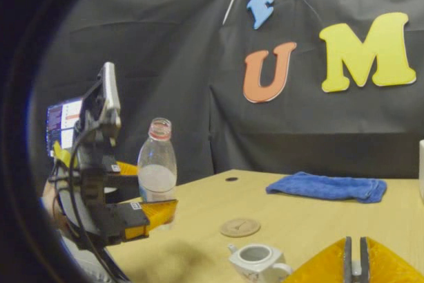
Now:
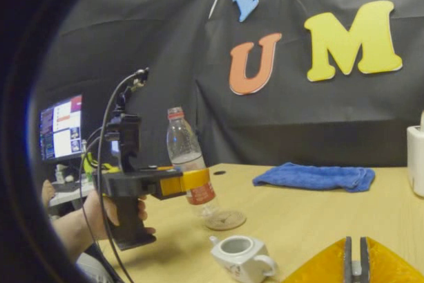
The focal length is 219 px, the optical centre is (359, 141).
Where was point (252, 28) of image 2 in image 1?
[267, 35]
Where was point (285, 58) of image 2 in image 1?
[300, 68]
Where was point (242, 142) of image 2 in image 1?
[254, 149]
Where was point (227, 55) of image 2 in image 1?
[242, 62]
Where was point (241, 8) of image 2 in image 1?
[255, 15]
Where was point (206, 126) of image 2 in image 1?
[218, 132]
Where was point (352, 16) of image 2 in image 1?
[367, 28]
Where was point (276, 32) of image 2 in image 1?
[291, 41]
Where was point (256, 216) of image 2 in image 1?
[270, 224]
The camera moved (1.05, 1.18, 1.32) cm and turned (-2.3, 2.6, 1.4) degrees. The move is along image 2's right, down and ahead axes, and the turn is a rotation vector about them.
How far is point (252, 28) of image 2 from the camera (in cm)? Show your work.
In image 1: (267, 35)
Lens distortion: too large to triangulate
Estimated depth ≈ 86.3 cm
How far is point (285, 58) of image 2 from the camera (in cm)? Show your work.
In image 1: (300, 68)
Lens distortion: too large to triangulate
Estimated depth ≈ 79.9 cm
